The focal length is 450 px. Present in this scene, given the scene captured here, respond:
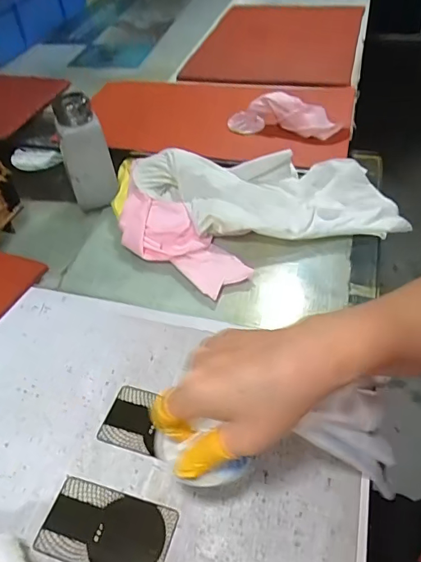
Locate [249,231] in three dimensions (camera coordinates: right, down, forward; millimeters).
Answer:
(42, -53, 490)

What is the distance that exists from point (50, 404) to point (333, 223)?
34.0cm

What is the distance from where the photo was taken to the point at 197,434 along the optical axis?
0.280m

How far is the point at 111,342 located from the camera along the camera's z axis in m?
0.409

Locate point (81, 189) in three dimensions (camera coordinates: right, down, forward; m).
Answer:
(-0.155, -0.110, 0.539)

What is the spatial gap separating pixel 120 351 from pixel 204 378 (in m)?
0.167

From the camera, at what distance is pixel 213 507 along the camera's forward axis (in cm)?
30.4

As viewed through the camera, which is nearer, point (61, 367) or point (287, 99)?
point (61, 367)

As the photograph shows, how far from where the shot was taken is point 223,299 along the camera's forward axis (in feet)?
1.456

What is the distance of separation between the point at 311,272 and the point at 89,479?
10.76 inches

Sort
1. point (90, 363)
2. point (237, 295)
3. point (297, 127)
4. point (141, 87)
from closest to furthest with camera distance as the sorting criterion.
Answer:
point (90, 363), point (237, 295), point (297, 127), point (141, 87)

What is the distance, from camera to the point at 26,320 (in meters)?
0.438

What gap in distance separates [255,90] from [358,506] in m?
0.614

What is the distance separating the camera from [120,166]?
616 mm

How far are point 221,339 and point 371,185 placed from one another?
0.336 metres

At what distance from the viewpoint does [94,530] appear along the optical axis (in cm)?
30.0

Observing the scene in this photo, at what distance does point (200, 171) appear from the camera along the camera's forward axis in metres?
0.536

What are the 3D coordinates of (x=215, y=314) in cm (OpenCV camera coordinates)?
(0.5, 3.2, 43.2)

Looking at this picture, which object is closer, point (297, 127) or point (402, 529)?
point (402, 529)

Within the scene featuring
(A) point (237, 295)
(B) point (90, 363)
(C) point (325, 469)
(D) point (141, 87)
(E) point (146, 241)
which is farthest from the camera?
(D) point (141, 87)

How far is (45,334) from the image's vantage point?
42.1cm

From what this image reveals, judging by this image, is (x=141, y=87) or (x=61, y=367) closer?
(x=61, y=367)

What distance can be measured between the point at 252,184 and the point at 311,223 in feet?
0.281
